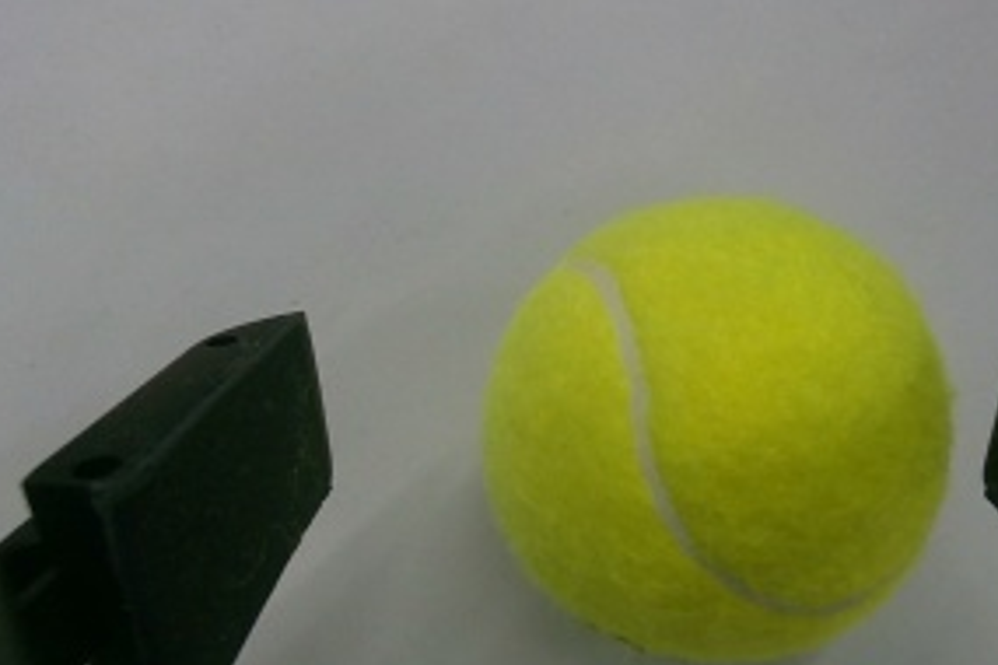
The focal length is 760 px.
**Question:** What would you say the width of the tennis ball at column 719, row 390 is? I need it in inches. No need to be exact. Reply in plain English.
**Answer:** The physical width of the tennis ball at column 719, row 390 comes out to 2 inches.

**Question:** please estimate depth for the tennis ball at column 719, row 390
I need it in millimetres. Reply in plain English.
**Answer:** From where the picture was taken, the tennis ball at column 719, row 390 is about 83 millimetres away.

